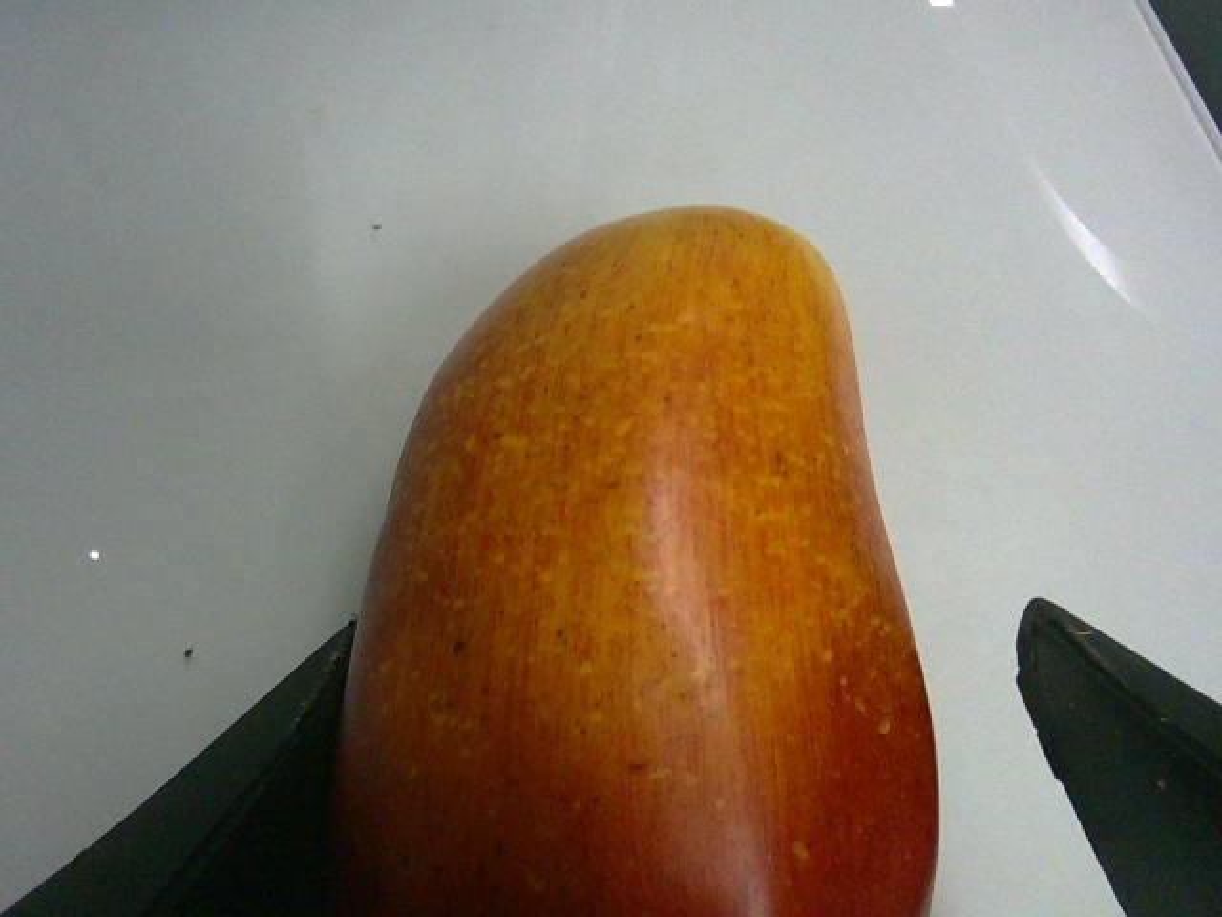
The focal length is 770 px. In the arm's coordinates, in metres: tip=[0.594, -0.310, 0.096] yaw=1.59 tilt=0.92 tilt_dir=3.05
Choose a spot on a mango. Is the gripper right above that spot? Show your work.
Mango: at (648, 614)
Going straight down, the gripper lands at: (694, 649)
Error right in the image ≈ -0.012 m
Error up in the image ≈ -0.004 m
Image right, in the arm's axes = (cos(yaw), sin(yaw)) = (cos(1.59), sin(1.59)) = (-0.019, 1.000)
Image up, in the arm's axes = (-sin(yaw), cos(yaw)) = (-1.000, -0.019)
Move = error right × image right + error up × image up = -0.012 × (-0.019, 1.000) + (-0.004) × (-1.000, -0.019) = (0.004, -0.012) m
New position = tip + move = (0.594, -0.310) + (0.004, -0.012) = (0.598, -0.322) m
Length of the move = √(0.004² + (-0.012)²) = 0.013 m
Lined up (within 0.02 m)? 0.013 < 0.02, so yes
